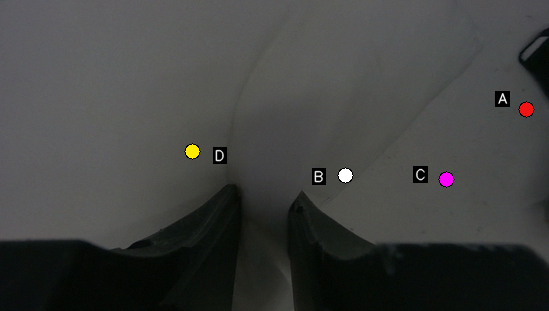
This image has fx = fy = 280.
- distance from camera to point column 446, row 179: 34.7 cm.
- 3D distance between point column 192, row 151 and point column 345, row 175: 17.7 cm.
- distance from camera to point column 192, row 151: 30.5 cm.
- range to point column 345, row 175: 33.0 cm.
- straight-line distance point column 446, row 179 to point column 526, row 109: 13.9 cm.
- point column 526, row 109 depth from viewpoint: 35.4 cm.
